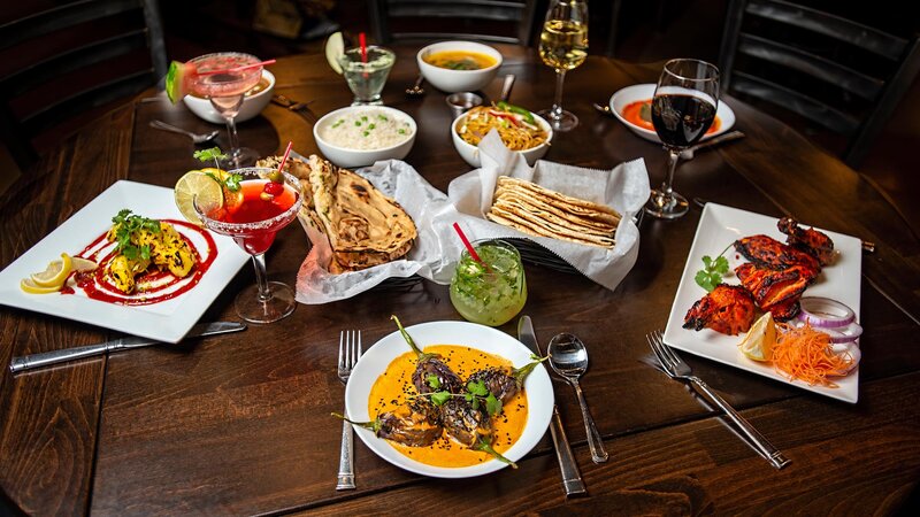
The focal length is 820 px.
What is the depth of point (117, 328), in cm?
82.7
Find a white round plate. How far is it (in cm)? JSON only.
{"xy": [462, 338], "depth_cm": 81.8}
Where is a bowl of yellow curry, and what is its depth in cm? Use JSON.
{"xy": [444, 398], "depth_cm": 72.9}
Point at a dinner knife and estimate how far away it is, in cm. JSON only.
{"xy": [113, 347], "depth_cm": 82.6}
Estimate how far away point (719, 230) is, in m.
1.00
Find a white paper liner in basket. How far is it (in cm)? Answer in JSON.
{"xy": [565, 182], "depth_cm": 105.1}
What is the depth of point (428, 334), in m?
0.82
